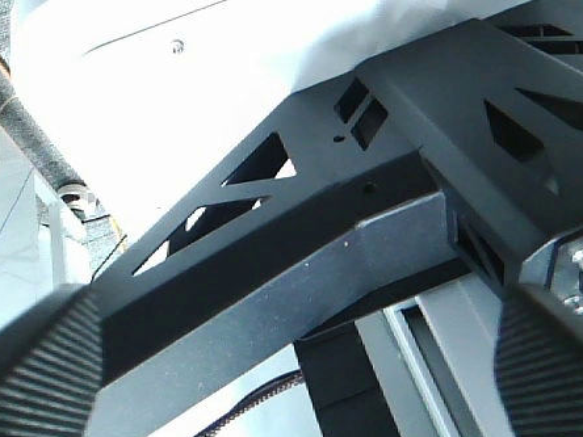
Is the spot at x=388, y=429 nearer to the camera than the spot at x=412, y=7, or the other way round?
the spot at x=388, y=429

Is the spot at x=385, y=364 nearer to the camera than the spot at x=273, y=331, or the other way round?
the spot at x=273, y=331

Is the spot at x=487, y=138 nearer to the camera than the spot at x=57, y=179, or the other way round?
the spot at x=487, y=138

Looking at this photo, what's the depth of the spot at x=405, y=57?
37.5 centimeters

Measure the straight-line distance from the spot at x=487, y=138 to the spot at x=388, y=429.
15.3 centimeters

